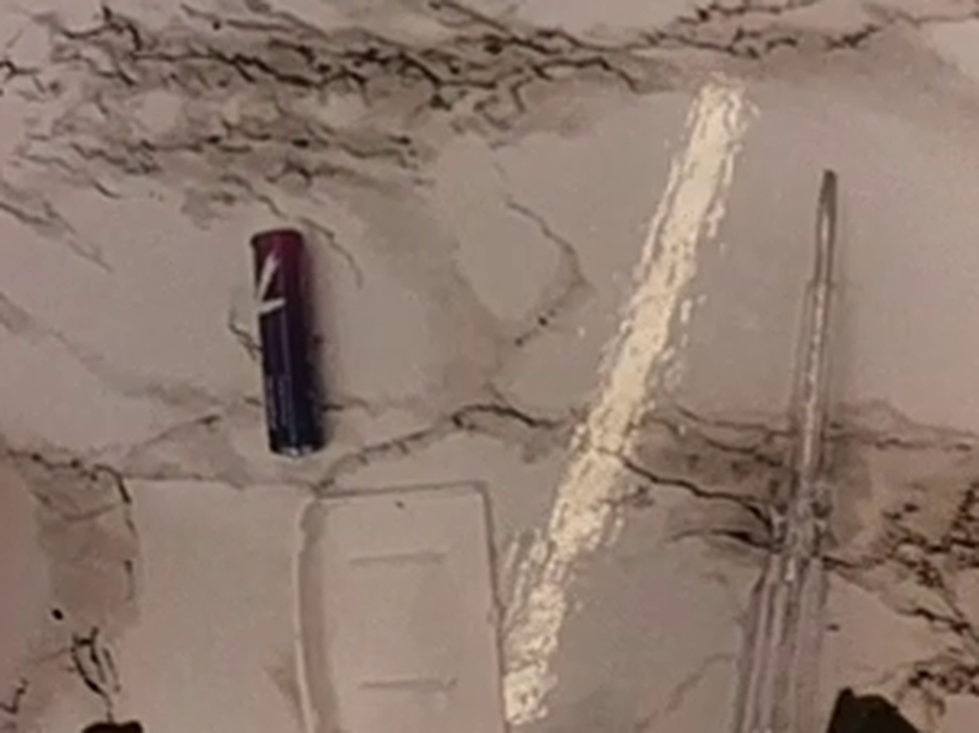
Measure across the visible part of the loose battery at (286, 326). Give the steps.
Physical size ≈ 4.3 cm
Opposite edges: (278, 228), (298, 451)
Size in the image = √((298 − 278)² + (451 − 228)²) = 224 px
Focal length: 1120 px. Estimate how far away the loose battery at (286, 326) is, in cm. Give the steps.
Depth = focal length × physical size ÷ size in the image = 1120 × 4.3 ÷ 224 = 21.5 cm
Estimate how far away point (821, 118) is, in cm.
21.9
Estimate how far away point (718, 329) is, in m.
0.207
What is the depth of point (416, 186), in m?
0.225
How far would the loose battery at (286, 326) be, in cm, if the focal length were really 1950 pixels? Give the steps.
Depth = focal length × physical size ÷ size in the image = 1950 × 4.3 ÷ 224 = 37.4 cm
